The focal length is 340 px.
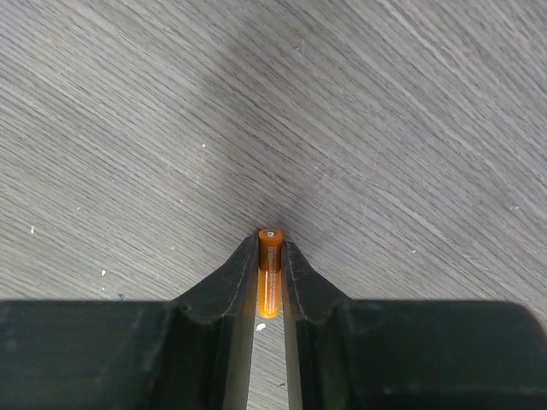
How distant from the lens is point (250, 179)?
13.9 centimetres

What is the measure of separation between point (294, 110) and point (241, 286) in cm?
7.2

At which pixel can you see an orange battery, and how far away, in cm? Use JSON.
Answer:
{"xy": [270, 278], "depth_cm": 14.6}

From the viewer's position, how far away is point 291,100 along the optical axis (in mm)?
127

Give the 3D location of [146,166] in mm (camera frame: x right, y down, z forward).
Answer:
(-52, -16, 135)

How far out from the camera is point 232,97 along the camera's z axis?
126 mm

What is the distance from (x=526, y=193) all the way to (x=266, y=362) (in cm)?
15.1

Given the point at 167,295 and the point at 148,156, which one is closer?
the point at 148,156

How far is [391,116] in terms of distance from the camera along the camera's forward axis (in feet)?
0.430

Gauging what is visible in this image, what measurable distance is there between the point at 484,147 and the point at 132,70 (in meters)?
0.142

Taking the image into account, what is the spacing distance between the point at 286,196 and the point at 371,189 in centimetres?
3.6

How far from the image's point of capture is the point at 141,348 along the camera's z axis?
0.032 m

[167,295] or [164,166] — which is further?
[167,295]

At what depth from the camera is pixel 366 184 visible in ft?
0.466

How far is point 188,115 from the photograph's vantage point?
128 mm

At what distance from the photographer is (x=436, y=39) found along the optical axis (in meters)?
0.121

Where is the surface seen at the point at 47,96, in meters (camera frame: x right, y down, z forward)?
(-0.084, -0.040, 0.123)
